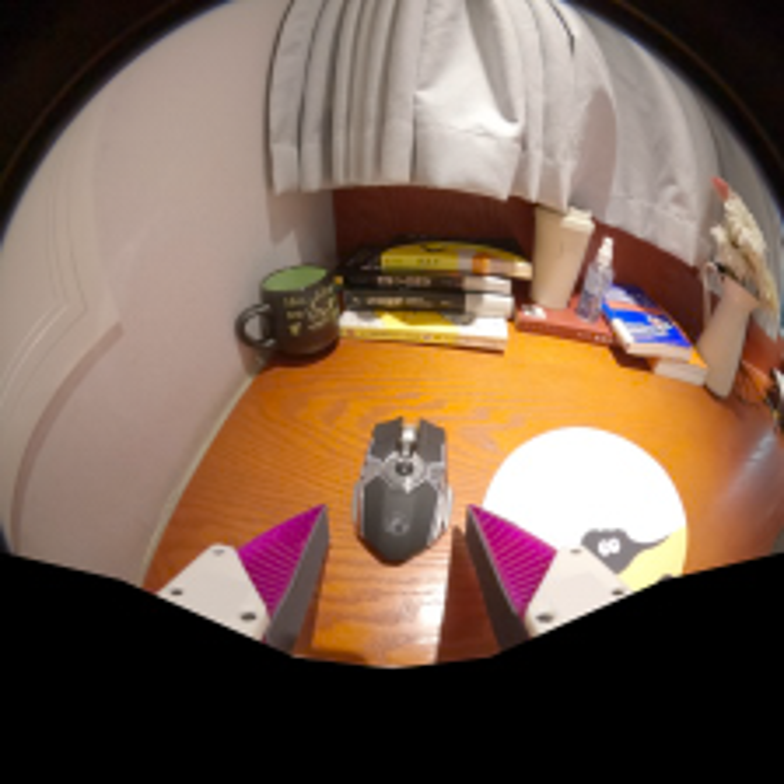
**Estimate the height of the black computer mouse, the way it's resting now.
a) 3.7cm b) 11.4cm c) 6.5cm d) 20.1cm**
a

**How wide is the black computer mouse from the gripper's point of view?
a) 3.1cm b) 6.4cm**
b

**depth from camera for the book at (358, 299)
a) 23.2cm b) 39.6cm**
b

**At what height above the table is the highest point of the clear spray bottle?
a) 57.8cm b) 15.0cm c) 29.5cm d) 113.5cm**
b

